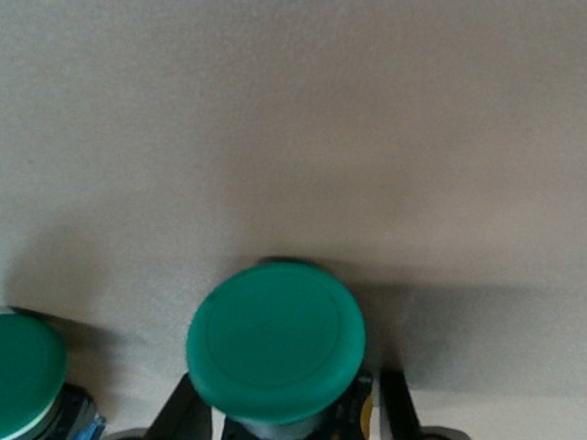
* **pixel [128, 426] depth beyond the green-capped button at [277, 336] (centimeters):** 9.7
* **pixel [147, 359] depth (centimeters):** 17.2
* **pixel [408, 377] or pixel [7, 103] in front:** pixel [7, 103]
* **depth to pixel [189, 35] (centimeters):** 9.4
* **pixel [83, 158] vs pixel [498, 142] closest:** pixel [498, 142]
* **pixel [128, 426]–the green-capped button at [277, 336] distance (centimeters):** 12.6
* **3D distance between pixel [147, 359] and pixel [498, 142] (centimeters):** 12.7
